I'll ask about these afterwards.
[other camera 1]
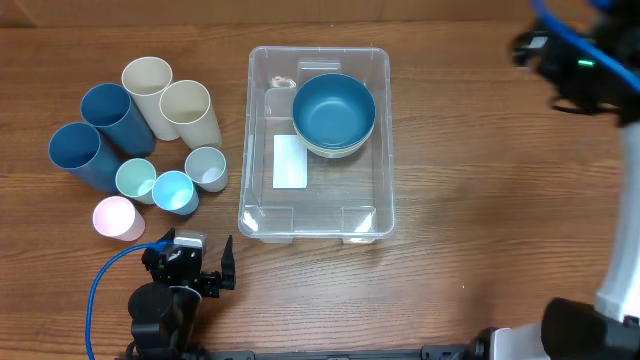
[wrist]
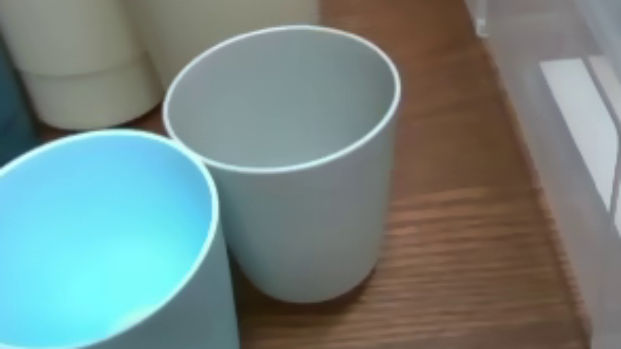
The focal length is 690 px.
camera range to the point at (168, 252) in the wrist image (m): 0.24
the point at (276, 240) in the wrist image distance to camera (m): 0.22
